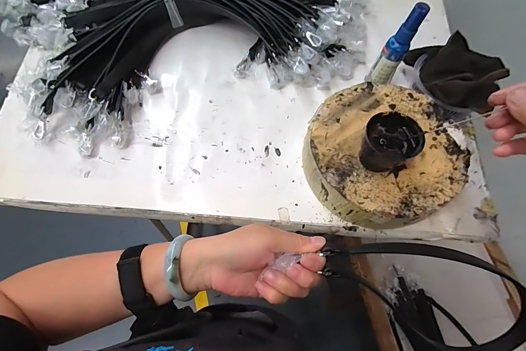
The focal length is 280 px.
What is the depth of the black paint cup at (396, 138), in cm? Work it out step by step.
Opposite edges: (361, 143), (425, 142)
Physical size ~ 7.7 cm
Size in the image = sqrt((425 - 361)**2 + (143 - 142)**2) = 64 px
Depth = focal length * physical size / size in the image = 280 * 7.7 / 64 = 33.7 cm
